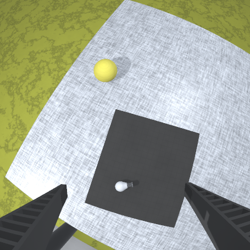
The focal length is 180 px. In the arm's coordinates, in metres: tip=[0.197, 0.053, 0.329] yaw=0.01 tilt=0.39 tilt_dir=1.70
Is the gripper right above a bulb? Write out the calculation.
Bulb: pixel (122, 186)
Spot straight below the gripper: (125, 177)
Error right in the image: about -0.006 m
Error up in the image: about -0.019 m
Image right, in the arm's axes = (cos(yaw), sin(yaw)) = (cos(0.01), sin(0.01)) = (1.000, 0.010)
Image up, in the arm's axes = (-sin(yaw), cos(yaw)) = (-0.010, 1.000)
Move = error right * image right + error up * image up = -0.006 * (1.000, 0.010) + (-0.019) * (-0.010, 1.000) = (-0.006, -0.019) m
Goal = tip + move = (0.197, 0.053) + (-0.006, -0.019) = (0.191, 0.034) m
Length of the move = sqrt((-0.006)^2 + (-0.019)^2) = 0.01992 m
Lined up (within 0.02 m)? 0.01992 < 0.02, so yes
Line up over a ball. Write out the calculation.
Ball: pixel (105, 70)
Spot straight below the gripper: (125, 177)
Error right in the image: about -0.048 m
Error up in the image: about 0.272 m
Image right, in the arm's axes = (cos(yaw), sin(yaw)) = (cos(0.01), sin(0.01)) = (1.000, 0.010)
Image up, in the arm's axes = (-sin(yaw), cos(yaw)) = (-0.010, 1.000)
Move = error right * image right + error up * image up = -0.048 * (1.000, 0.010) + 0.272 * (-0.010, 1.000) = (-0.051, 0.272) m
Goal = tip + move = (0.197, 0.053) + (-0.051, 0.272) = (0.146, 0.325) m
Length of the move = sqrt((-0.051)^2 + 0.272^2) = 0.277 m
Already lined up (within 0.02 m)? 0.277 >= 0.02, so no
